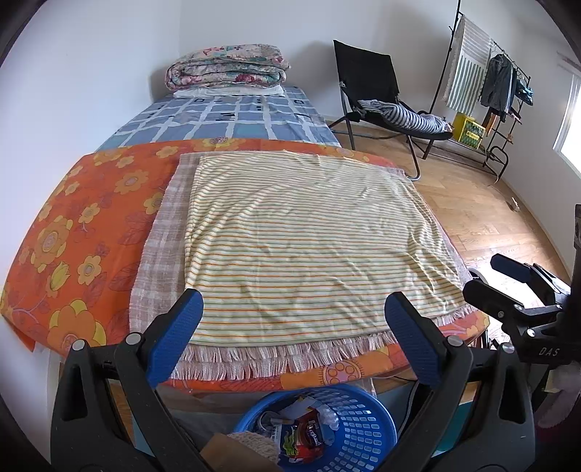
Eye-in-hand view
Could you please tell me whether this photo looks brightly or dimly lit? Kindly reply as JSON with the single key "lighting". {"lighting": "bright"}
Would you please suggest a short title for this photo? Gripper Above a Spread Cloth
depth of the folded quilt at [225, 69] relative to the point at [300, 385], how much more around 781 mm
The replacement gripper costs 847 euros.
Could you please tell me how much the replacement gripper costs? 847 euros
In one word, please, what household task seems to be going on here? Laundry
